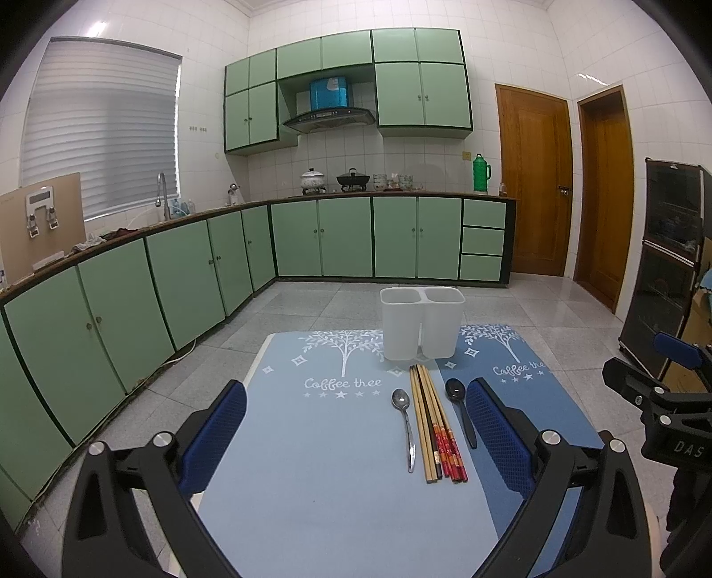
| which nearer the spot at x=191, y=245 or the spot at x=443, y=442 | spot at x=443, y=442 |
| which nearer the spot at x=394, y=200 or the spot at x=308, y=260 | spot at x=394, y=200 |
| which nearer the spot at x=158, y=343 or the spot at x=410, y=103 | spot at x=158, y=343 |
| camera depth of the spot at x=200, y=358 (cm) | 139 |
